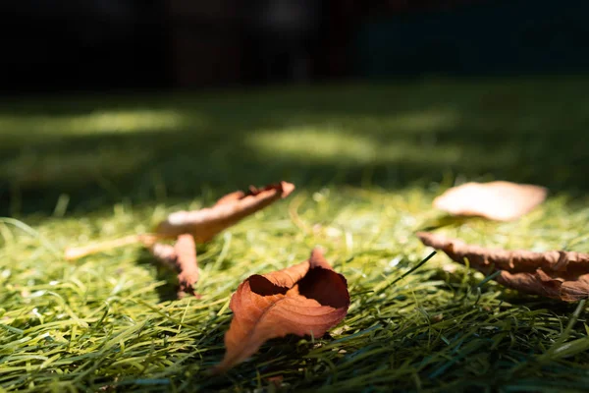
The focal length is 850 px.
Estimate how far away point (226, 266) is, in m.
0.36
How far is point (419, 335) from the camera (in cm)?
28.5
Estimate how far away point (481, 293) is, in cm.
31.6
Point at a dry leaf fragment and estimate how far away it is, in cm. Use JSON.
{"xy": [198, 219], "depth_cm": 35.9}
